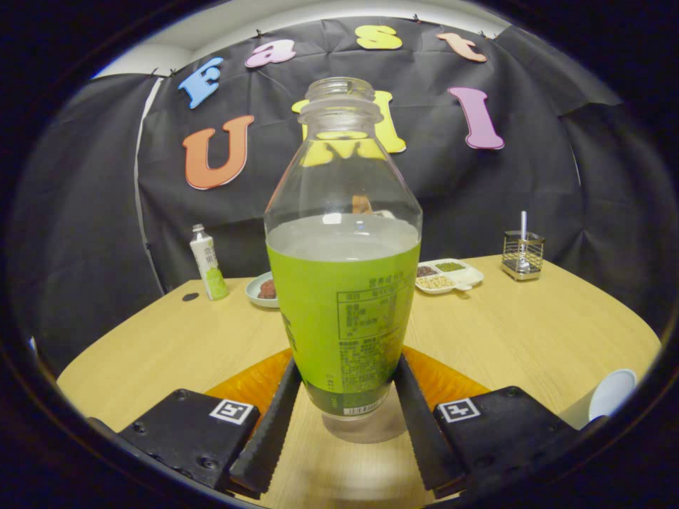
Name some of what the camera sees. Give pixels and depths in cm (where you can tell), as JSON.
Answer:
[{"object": "bottle", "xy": [344, 282], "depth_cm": 7.7}, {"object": "divided snack tray", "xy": [449, 276], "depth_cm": 44.4}, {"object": "small white-and-green carton", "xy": [207, 264], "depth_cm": 47.8}, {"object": "wire holder", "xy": [523, 256]}]

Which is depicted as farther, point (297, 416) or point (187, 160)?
point (187, 160)

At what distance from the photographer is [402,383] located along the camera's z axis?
0.102 m

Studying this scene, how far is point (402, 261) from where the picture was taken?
8.1 centimetres

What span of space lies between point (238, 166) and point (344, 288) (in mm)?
759

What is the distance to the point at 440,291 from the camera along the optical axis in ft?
1.316

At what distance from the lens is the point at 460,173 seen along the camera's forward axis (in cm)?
59.9

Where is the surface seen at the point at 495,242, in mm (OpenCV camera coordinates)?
(526, -52, 640)

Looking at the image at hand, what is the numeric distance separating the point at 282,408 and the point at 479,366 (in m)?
0.235

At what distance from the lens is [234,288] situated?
57.9 cm

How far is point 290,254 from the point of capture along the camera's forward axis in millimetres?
80

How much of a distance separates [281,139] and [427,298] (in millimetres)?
680

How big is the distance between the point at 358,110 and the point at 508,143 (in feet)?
2.724

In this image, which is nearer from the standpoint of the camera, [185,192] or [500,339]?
[500,339]

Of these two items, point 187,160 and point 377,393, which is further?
point 187,160

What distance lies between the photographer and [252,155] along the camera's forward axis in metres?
0.649

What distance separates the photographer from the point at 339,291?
7.8cm

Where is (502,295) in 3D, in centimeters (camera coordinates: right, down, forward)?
(30.9, 8.9, 34.5)
